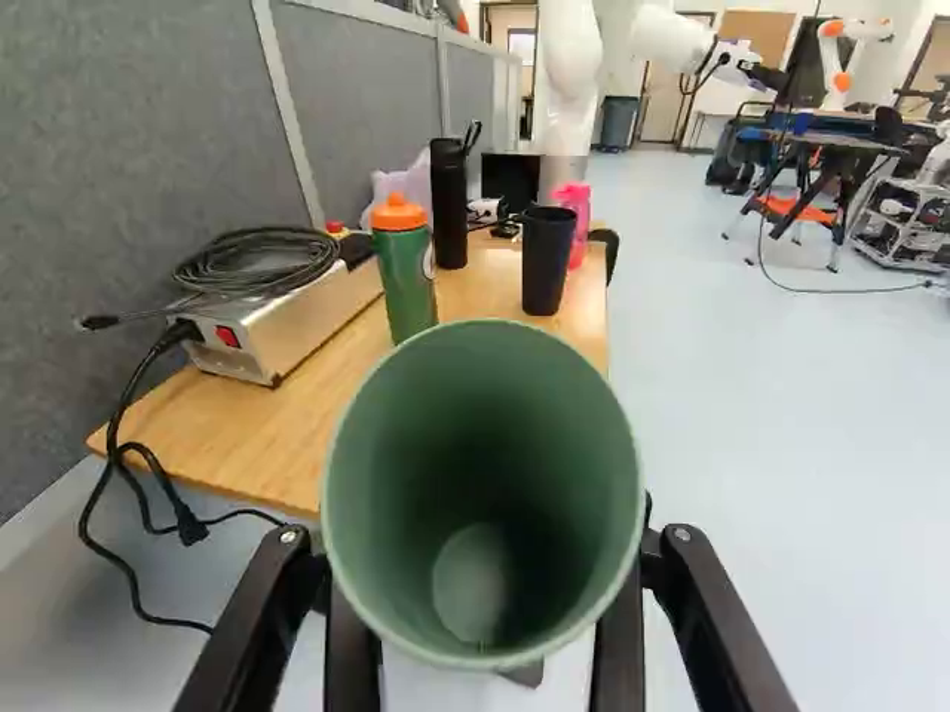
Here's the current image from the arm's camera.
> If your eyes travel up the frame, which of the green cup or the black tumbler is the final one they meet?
The black tumbler.
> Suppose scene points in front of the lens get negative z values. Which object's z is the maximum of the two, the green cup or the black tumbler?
The green cup.
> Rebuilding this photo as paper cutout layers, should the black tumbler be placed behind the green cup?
Yes.
